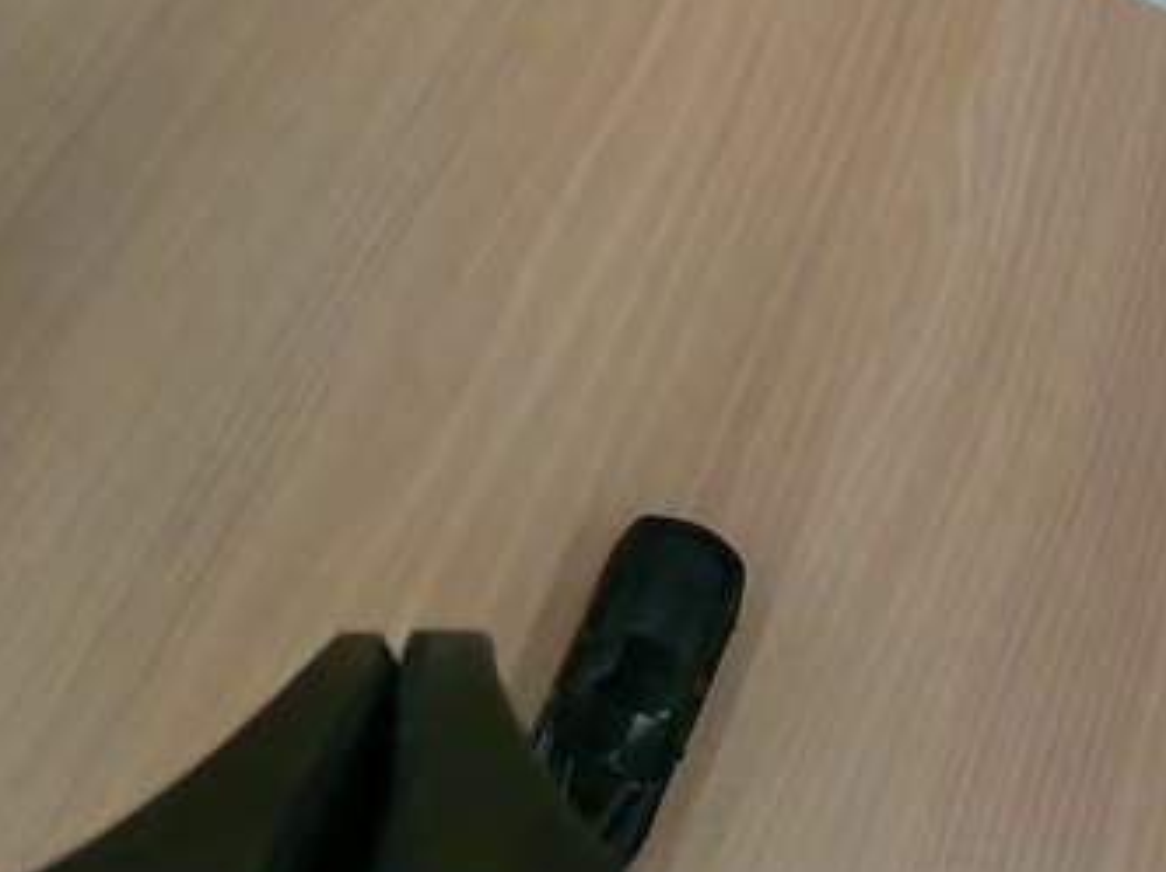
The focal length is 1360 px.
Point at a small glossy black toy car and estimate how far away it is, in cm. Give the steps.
Pixel: (642, 660)
Endpoints: (567, 653), (698, 711)
Size in pixels = √((698 − 567)² + (711 − 653)²) = 143 px
True size ≈ 2.7 cm
Depth = focal length × true size ÷ size in pixels = 1360 × 2.7 ÷ 143 = 25.7 cm
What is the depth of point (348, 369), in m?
0.291
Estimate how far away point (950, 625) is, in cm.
29.3
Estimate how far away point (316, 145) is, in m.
0.309
